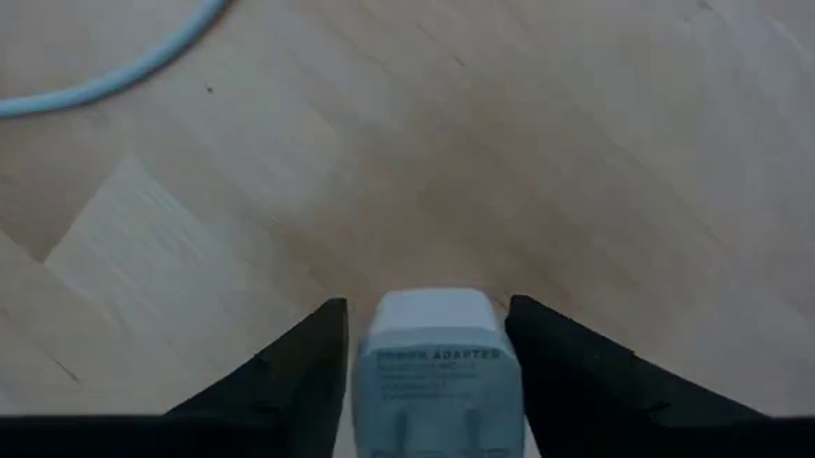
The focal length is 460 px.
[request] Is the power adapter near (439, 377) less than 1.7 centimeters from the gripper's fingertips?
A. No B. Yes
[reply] A
